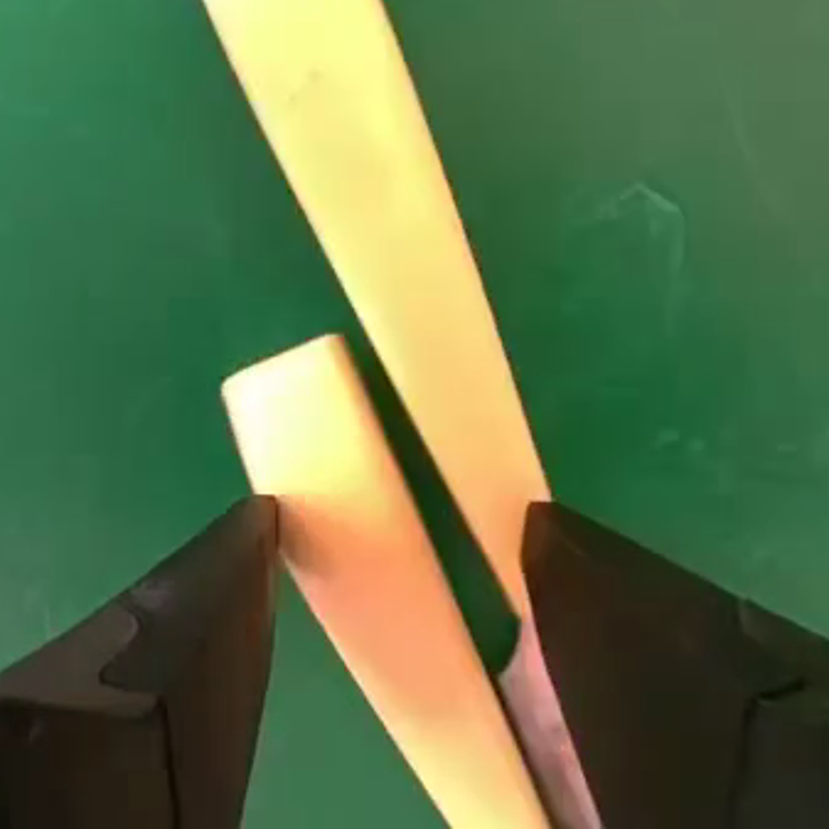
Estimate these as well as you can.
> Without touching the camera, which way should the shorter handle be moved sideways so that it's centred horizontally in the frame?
right
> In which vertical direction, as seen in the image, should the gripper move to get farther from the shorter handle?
down
